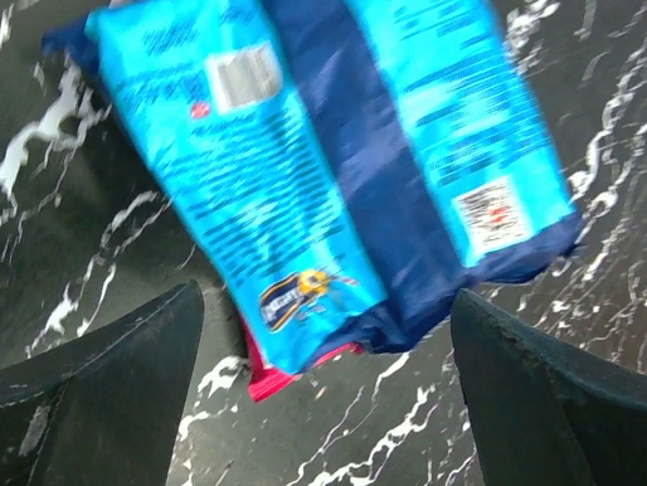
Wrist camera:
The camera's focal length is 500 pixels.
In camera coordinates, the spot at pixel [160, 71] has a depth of 17.8 cm.
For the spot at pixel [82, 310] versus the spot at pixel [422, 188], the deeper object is the spot at pixel [82, 310].
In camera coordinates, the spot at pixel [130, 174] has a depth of 24.3 cm.
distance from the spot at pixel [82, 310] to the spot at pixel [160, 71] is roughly 12.8 cm
